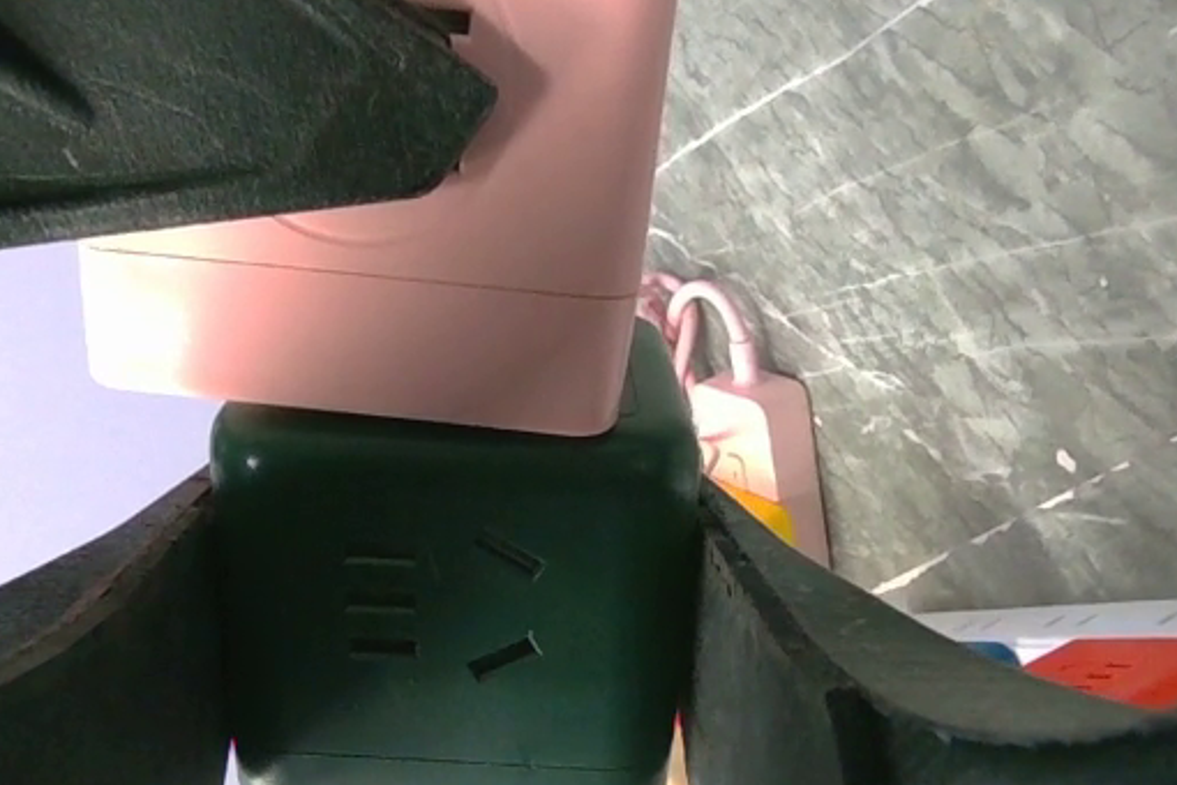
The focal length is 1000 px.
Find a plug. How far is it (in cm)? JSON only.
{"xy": [455, 569], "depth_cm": 11.2}
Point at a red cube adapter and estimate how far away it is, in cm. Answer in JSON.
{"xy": [437, 305], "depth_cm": 10.4}
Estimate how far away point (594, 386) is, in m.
0.107
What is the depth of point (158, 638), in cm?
10.2
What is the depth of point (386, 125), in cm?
8.9
